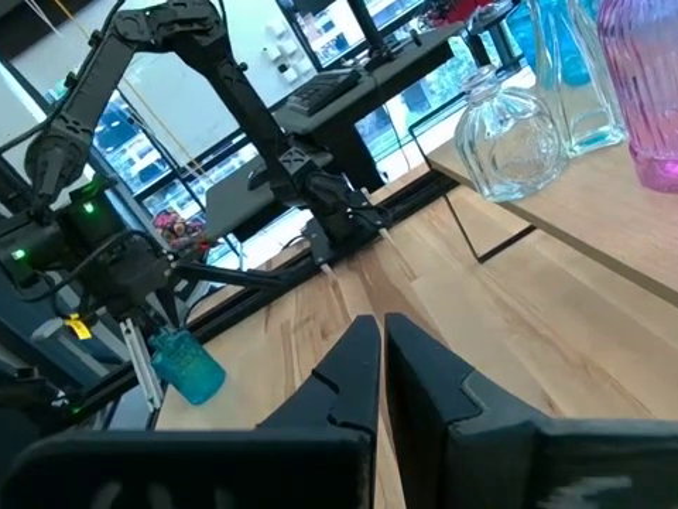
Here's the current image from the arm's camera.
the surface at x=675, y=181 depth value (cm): 23.1
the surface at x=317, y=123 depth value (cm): 106.5
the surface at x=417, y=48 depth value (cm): 111.5
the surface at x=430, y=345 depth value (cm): 8.6
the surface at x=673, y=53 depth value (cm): 20.1
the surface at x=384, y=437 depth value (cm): 40.4
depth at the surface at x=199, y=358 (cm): 62.6
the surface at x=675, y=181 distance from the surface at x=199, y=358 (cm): 56.5
